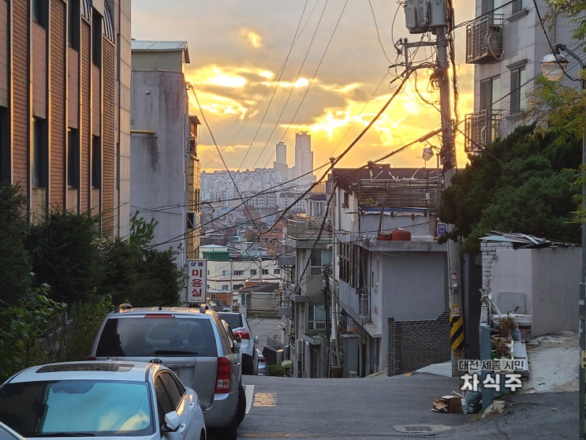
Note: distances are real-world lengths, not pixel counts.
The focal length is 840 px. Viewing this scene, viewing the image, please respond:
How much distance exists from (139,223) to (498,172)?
510 inches

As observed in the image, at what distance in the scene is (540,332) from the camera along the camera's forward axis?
15.0m

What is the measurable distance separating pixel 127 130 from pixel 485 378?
64.4ft

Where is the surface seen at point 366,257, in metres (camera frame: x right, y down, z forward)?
(2.87, 1.47, 32.97)

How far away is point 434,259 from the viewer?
30.2m

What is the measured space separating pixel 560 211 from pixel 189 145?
32908mm

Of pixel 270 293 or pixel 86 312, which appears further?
pixel 270 293

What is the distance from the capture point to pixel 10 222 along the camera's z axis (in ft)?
32.8

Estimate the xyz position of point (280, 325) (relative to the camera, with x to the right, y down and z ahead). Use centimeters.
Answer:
(-113, 939, 7506)

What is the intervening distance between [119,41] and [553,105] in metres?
20.7

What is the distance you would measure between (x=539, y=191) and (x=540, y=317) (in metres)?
3.13

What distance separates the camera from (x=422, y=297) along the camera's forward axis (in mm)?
30250

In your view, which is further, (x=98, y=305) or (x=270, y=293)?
(x=270, y=293)

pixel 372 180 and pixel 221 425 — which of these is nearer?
pixel 221 425

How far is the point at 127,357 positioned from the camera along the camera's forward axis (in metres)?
10.0

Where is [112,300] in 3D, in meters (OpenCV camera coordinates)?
(-3.90, 1.73, 18.19)

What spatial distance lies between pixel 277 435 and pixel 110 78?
1700 centimetres

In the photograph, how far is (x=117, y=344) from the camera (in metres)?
10.1

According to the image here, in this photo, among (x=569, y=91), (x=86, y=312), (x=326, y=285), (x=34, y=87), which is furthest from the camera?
(x=326, y=285)

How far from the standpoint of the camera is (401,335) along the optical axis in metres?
26.2

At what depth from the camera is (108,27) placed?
26000mm

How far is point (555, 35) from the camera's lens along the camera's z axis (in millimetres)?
22969

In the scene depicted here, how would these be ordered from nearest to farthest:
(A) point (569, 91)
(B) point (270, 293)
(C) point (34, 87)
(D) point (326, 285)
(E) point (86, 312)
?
1. (A) point (569, 91)
2. (E) point (86, 312)
3. (C) point (34, 87)
4. (D) point (326, 285)
5. (B) point (270, 293)
